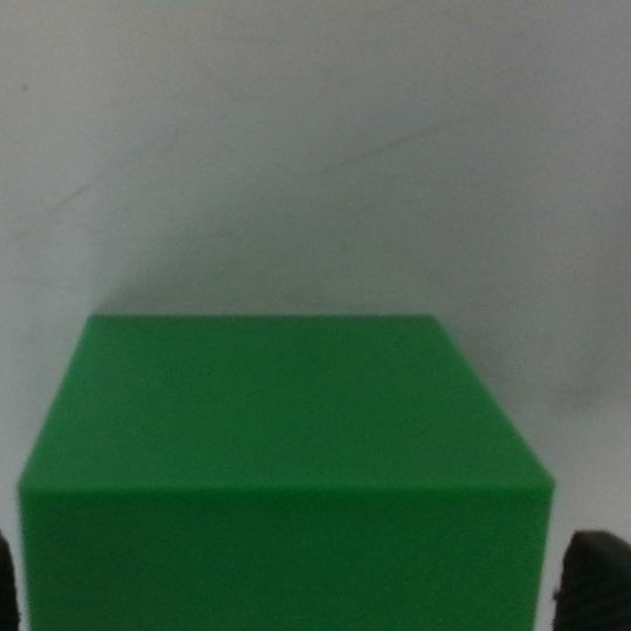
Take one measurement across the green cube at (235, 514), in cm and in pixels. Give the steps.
Actual span ≈ 5.8 cm
Edges: (22, 514), (546, 514)
Span in pixels = 546 − 22 = 524 px
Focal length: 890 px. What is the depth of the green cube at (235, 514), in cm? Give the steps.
Distance = focal length × actual span / span in pixels = 890 × 5.8 / 524 = 9.9 cm
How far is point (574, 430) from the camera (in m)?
0.143
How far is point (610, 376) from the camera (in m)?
0.141
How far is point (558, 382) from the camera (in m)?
0.141
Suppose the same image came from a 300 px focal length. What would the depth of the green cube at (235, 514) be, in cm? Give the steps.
Distance = focal length × actual span / span in pixels = 300 × 5.8 / 524 = 3.3 cm
